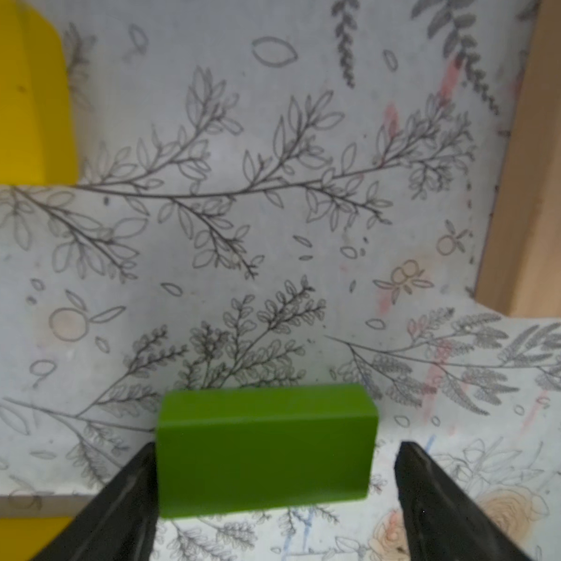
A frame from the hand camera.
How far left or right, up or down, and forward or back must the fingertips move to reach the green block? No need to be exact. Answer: left: 8 mm, up: 13 mm and back: 6 mm
